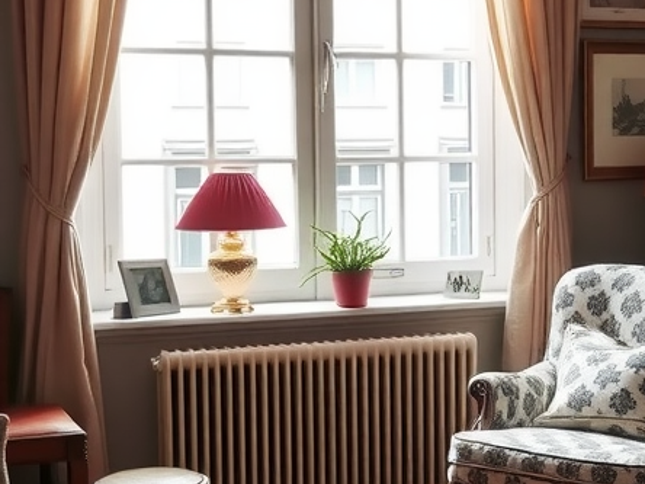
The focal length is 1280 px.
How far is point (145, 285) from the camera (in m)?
4.441
